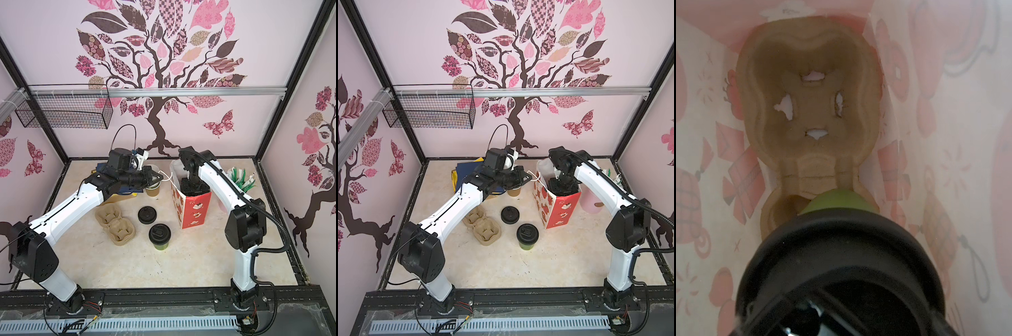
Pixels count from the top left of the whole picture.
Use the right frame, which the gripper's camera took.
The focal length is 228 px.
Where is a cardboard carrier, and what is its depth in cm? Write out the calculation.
Position in the image: (810, 99)
Edge pixels: (746, 134), (880, 112)
Size in pixels = √((880 - 746)² + (134 - 112)²) = 136 px
Actual size ≈ 8.8 cm
Distance = focal length × actual size / size in pixels = 228 × 8.8 / 136 = 14.8 cm
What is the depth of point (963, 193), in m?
0.089
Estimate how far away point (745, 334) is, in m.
0.071
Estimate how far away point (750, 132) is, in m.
0.150
